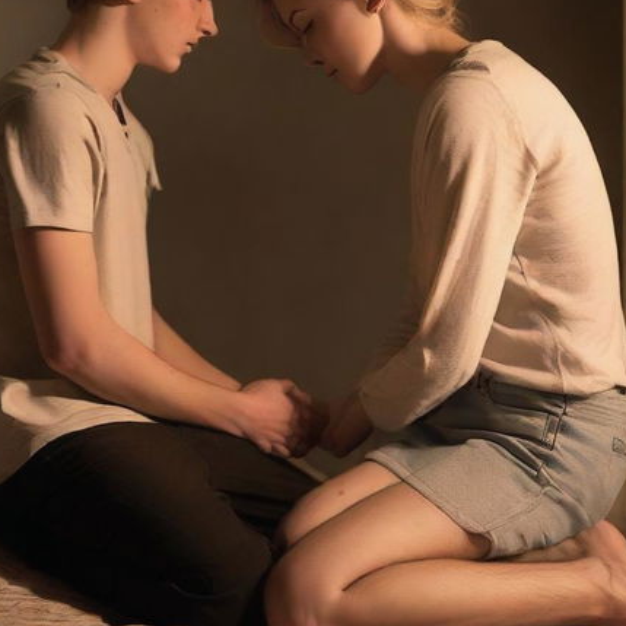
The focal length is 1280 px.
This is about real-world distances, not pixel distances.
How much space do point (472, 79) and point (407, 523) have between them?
520 millimetres

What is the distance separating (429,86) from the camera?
1.61 m

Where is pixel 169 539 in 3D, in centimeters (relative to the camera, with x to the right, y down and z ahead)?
(-16, 26, 147)

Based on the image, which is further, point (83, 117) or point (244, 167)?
point (244, 167)

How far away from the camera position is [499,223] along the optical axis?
1479 millimetres

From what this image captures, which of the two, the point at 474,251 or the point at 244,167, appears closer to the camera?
the point at 474,251

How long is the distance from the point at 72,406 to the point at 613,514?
120 centimetres

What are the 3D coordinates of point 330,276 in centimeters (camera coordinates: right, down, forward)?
(4, -8, 273)

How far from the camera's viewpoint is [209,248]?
2882 millimetres

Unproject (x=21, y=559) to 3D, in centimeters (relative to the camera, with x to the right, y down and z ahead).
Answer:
(-37, 31, 162)

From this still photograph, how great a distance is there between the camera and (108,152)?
1.65 meters

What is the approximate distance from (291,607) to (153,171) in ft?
2.52

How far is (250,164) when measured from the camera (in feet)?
9.21

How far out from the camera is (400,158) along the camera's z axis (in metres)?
2.62

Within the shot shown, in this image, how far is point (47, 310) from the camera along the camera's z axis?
61.1 inches

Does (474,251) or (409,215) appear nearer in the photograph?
(474,251)

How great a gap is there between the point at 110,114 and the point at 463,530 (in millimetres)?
703

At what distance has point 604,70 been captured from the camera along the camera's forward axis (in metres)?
2.37

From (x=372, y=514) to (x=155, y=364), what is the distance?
13.5 inches

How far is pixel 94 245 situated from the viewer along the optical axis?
5.47 feet

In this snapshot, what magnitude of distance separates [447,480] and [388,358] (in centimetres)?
23
